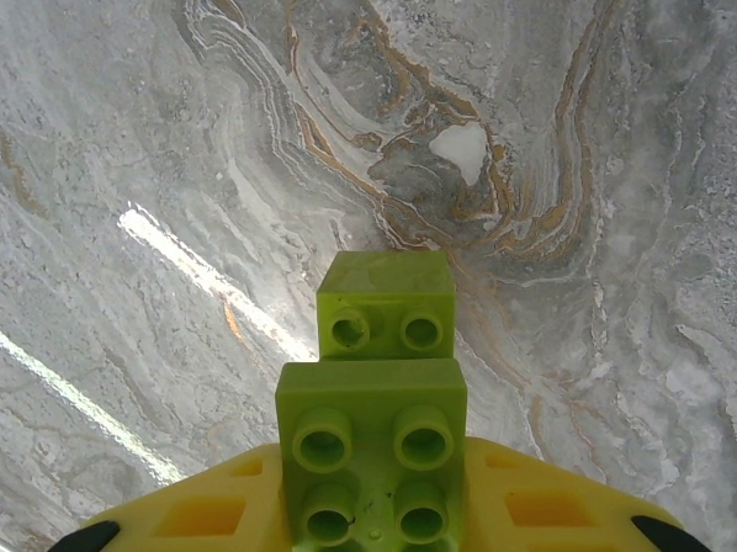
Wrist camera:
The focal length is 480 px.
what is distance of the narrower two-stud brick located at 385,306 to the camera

~9.3 cm

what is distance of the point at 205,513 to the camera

~7.0 cm

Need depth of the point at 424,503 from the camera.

~7.8 cm

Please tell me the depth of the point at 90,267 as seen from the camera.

~19.3 cm

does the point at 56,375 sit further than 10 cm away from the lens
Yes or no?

yes

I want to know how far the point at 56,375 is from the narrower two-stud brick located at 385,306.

~18.7 cm

